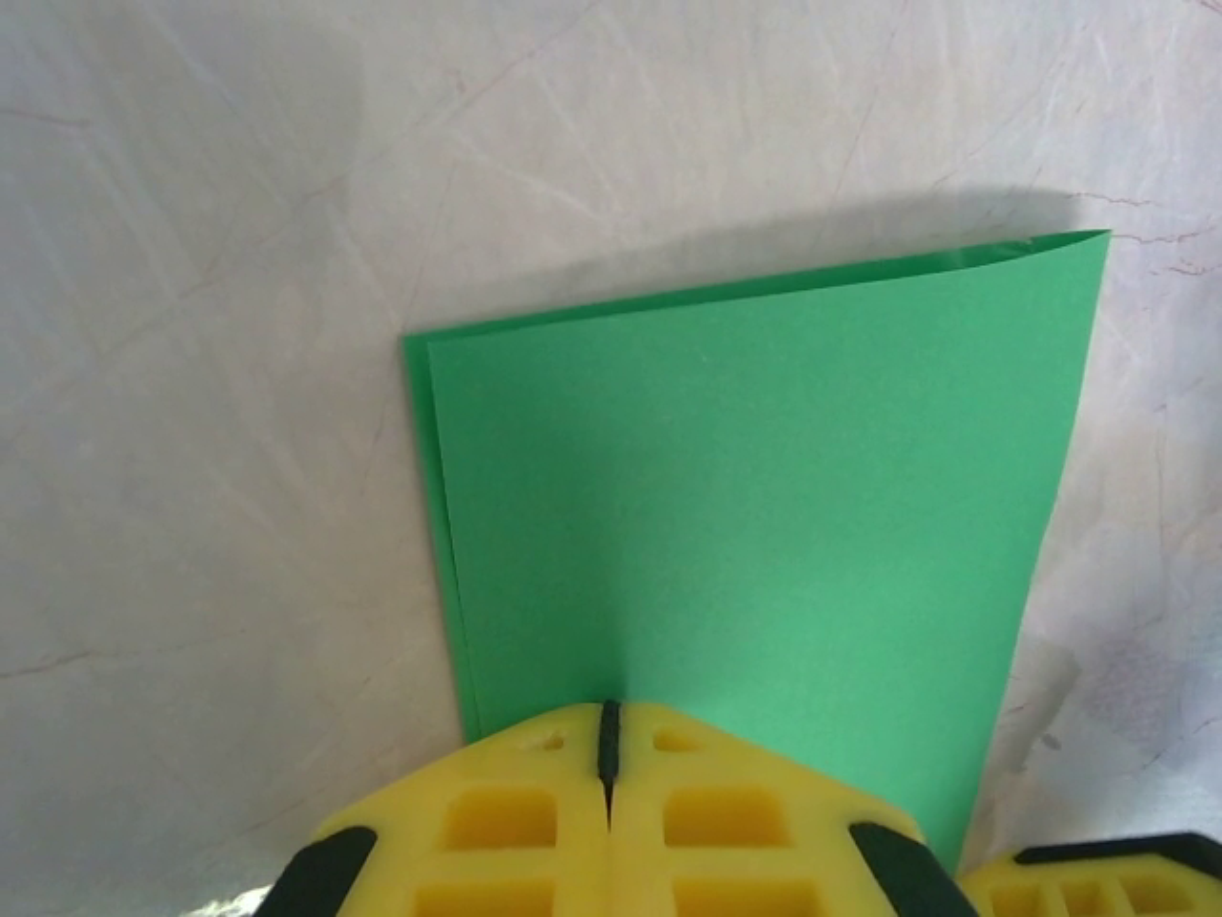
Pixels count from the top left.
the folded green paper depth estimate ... 85 millimeters
